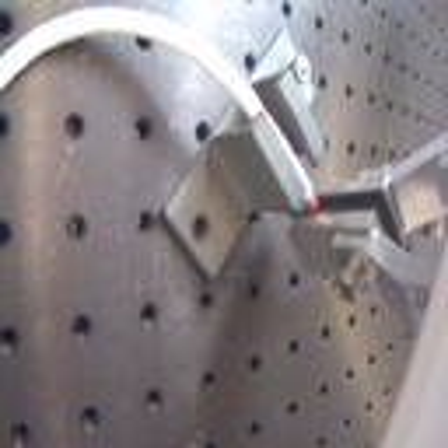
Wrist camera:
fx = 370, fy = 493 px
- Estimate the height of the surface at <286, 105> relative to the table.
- ~0.025 meters
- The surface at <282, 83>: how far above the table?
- ~0.026 meters
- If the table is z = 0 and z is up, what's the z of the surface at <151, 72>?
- ~0.000 meters
